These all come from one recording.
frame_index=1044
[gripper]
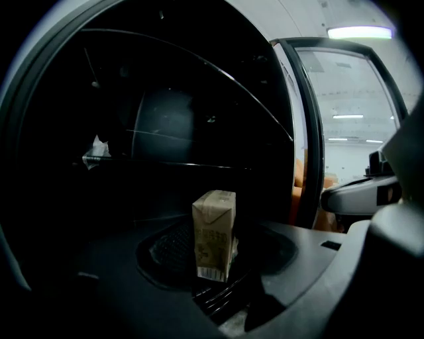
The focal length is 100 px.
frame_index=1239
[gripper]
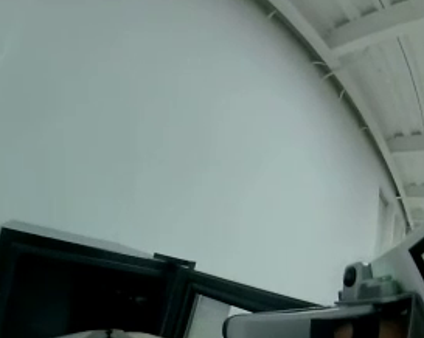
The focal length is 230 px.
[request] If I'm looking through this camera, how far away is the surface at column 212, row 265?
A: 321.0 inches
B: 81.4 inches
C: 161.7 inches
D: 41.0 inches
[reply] D
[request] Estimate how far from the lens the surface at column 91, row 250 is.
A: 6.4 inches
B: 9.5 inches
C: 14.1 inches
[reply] C
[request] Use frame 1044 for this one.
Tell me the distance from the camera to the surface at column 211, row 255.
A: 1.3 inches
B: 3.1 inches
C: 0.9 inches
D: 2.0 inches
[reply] B
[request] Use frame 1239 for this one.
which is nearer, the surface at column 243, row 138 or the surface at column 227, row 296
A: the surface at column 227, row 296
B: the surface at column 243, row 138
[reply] A
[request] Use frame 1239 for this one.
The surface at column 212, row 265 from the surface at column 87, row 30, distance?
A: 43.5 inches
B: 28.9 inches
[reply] A
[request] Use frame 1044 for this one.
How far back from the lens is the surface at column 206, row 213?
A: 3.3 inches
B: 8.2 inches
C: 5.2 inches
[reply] A
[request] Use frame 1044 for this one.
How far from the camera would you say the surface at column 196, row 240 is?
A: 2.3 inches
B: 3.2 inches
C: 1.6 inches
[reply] B
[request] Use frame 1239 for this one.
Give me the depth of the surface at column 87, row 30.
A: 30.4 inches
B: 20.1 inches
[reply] A
